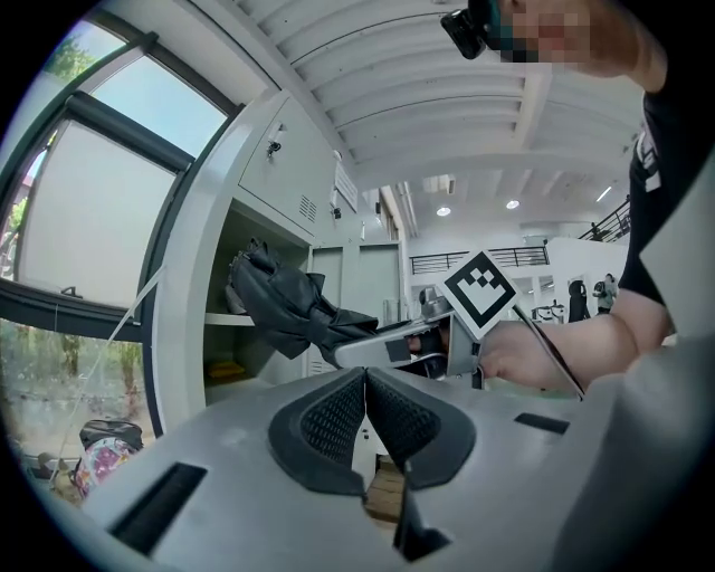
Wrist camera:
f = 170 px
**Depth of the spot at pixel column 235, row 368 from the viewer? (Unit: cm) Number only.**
48.3

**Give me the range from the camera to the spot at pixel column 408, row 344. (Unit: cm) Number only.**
14.4

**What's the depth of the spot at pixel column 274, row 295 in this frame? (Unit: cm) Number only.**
17.2

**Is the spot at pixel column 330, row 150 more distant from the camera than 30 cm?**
Yes

